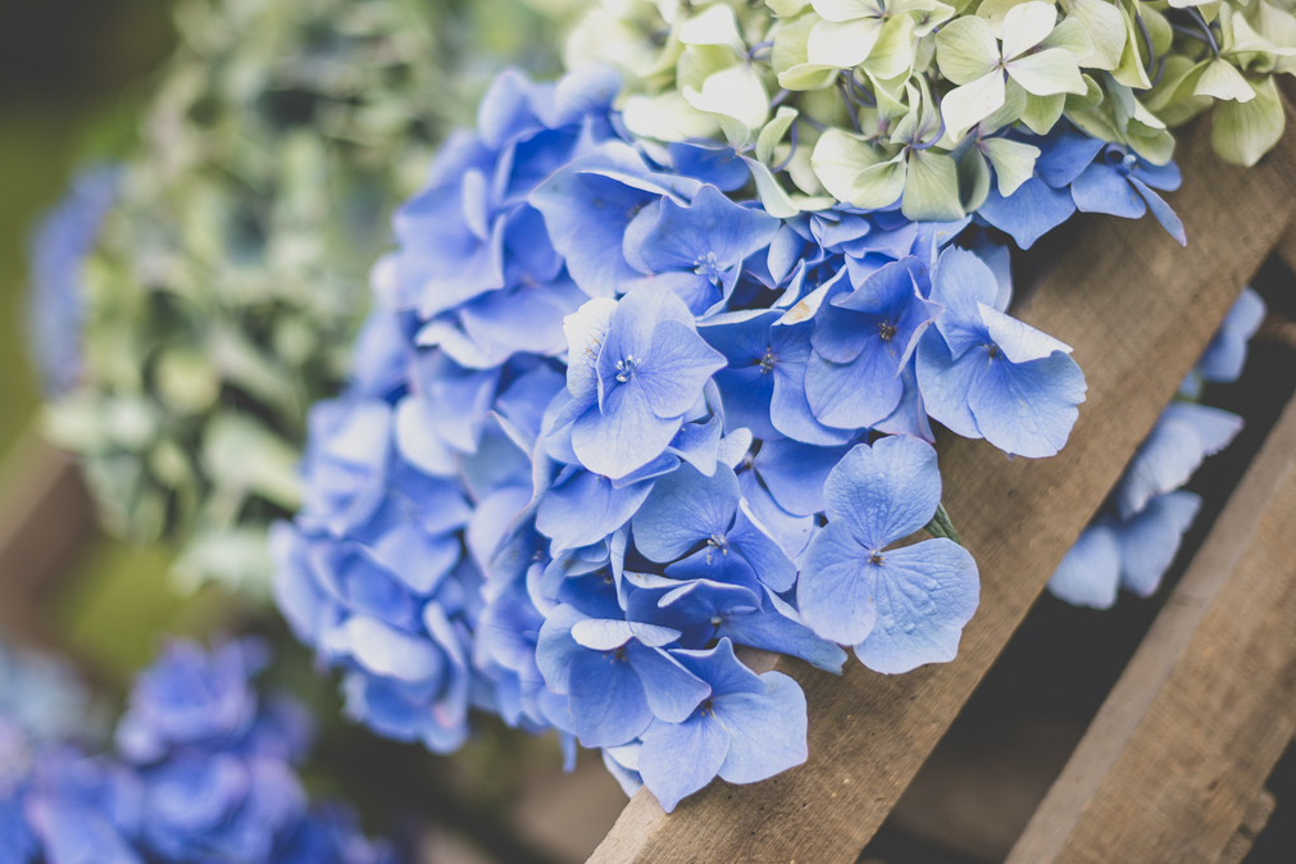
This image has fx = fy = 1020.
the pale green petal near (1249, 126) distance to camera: 212 millimetres
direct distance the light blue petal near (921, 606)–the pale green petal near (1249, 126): 124 millimetres
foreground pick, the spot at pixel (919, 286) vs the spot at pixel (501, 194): the spot at pixel (919, 286)
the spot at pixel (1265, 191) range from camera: 223 millimetres
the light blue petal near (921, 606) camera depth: 185 millimetres
